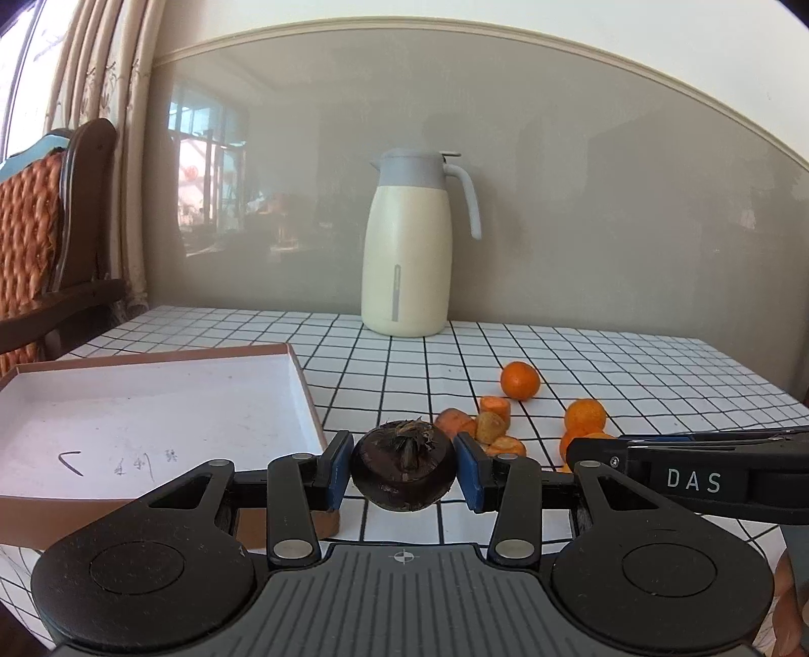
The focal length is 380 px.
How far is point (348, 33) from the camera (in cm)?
50.6
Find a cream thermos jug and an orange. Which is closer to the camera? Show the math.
Cream thermos jug: at (408, 233), depth ≈ 50.0 cm
Orange: at (521, 382), depth ≈ 36.5 cm
Compare the depths: 36.5 < 50.0
Answer: orange
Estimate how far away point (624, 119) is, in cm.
53.8
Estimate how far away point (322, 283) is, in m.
0.661
